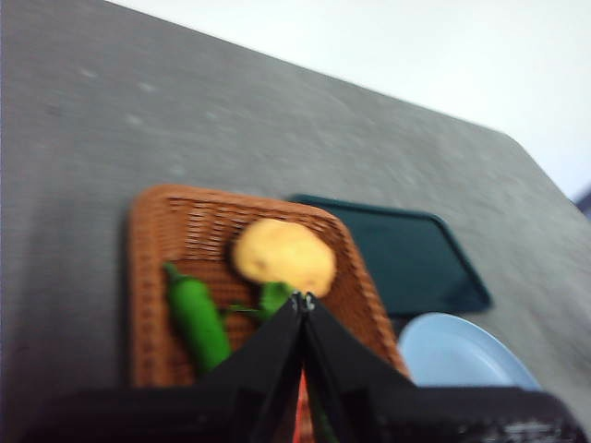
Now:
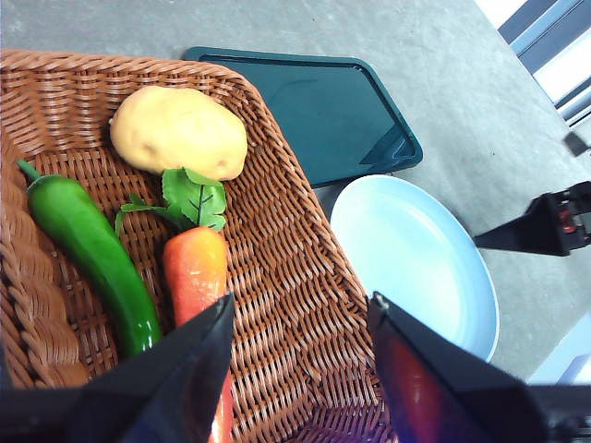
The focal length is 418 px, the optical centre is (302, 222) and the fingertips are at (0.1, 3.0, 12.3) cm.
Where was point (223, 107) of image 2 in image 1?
[319, 239]
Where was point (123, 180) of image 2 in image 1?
[231, 288]
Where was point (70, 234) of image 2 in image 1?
[192, 322]
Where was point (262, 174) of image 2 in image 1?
[345, 297]
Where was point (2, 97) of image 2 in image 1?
[164, 216]
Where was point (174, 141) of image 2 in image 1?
[278, 261]
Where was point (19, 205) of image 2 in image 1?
[162, 293]
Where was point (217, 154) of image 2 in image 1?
[309, 275]
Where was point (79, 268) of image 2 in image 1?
[191, 351]
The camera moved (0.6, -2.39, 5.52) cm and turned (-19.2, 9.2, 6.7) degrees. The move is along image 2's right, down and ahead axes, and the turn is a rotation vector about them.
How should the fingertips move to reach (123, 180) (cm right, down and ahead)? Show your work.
Match in image 1: (231, 288)
Lens distortion: small
Without the rotation = (231, 288) rotated by (19.2, -9.2, -6.7) degrees = (159, 159)
Shift in x = 159 - 123 = 36 px
Pixels from centre = 159 - 302 = -143 px
Depth = (focal length * move right - pixels from centre * move ahead) / shift = (418 * 0.6 - (-143) * 5.52) / 36 = (250.8 - (-789.36)) / 36 = 1040.16 / 36 = 28.9 cm
Right of the camera = (x - centre x) * depth / focal length = (123 - 302) * 28.9 / 418 = -12.4 cm
Down from the camera = (y - centre y) * depth / focal length = (180 - 222) * 28.9 / 418 = -2.9 cm
From the fingertips = (right, down, depth) - fingertips = (-12.4, -2.9, 28.9) - (0.1, 3.0, 12.3) = (-12.5, -5.9, 16.6) cm
Between the fingers? no
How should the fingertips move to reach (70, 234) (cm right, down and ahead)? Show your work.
Match in image 1: (192, 322)
Lens distortion: small
Without the rotation = (192, 322) rotated by (19.2, -9.2, -6.7) degrees = (125, 198)
Shift in x = 125 - 70 = 55 px
Pixels from centre = 125 - 302 = -177 px
Depth = (focal length * move right - pixels from centre * move ahead) / shift = (418 * 0.6 - (-177) * 5.52) / 55 = (250.8 - (-977.04)) / 55 = 1227.84 / 55 = 22.3 cm
Right of the camera = (x - centre x) * depth / focal length = (70 - 302) * 22.3 / 418 = -12.4 cm
Down from the camera = (y - centre y) * depth / focal length = (234 - 222) * 22.3 / 418 = 0.6 cm
From the fingertips = (right, down, depth) - fingertips = (-12.4, 0.6, 22.3) - (0.1, 3.0, 12.3) = (-12.5, -2.4, 10.0) cm
Between the fingers? no
